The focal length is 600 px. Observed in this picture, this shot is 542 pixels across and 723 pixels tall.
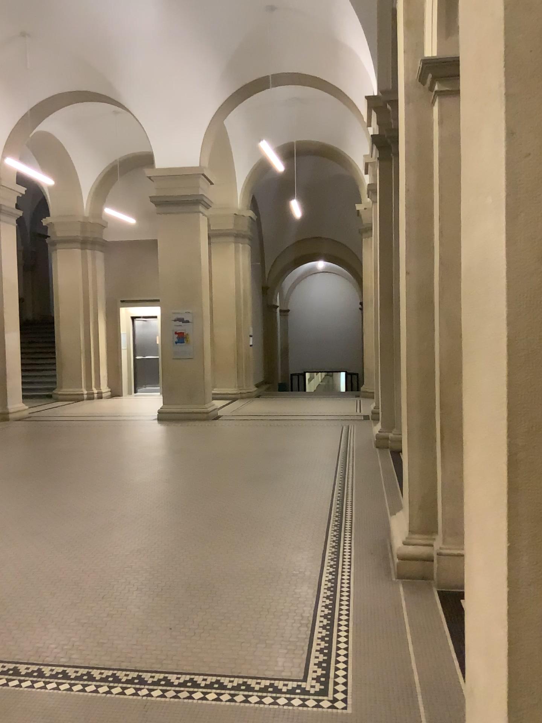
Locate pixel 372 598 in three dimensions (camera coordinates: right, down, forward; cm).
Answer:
(60, 143, 350)

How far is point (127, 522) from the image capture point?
16.1 ft

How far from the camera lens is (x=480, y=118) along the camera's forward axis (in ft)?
4.85

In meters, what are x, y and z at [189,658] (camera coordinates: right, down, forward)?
(-0.39, 1.48, 2.91)

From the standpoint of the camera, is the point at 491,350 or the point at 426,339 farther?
the point at 426,339

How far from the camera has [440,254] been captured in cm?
363

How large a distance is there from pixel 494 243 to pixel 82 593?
3305 millimetres

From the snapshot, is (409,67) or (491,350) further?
(409,67)

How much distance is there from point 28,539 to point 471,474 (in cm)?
401

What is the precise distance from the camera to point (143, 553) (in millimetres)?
4270

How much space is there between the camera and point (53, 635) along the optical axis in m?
3.15

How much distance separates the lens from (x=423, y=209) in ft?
12.3

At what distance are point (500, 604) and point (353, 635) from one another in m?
1.99

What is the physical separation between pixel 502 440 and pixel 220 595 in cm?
269

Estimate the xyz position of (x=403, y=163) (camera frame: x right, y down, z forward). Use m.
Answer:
(0.87, -1.24, 3.91)

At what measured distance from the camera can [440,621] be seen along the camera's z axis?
125 inches

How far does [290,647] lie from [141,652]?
0.74m

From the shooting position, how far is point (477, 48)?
5.06 feet

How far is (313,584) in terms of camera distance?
3.71 metres

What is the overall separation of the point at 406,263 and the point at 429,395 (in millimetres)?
876
